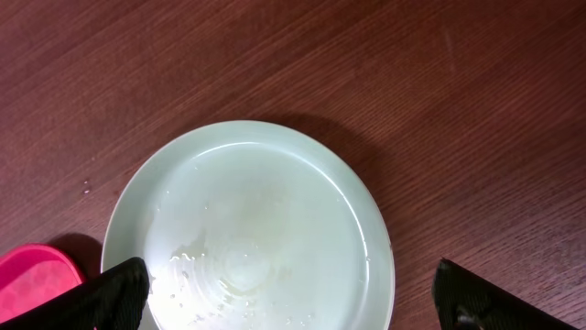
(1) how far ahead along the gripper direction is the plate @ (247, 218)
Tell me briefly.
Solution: Looks like 9.8 cm.
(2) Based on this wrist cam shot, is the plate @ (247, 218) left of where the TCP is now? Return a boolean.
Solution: True
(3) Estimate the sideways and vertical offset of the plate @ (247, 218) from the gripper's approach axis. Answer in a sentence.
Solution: It's 3.0 cm left and 4.7 cm down in the gripper's frame.
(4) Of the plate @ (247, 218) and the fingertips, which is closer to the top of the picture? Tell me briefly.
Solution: The plate @ (247, 218) is nearer the top of the picture than the fingertips.
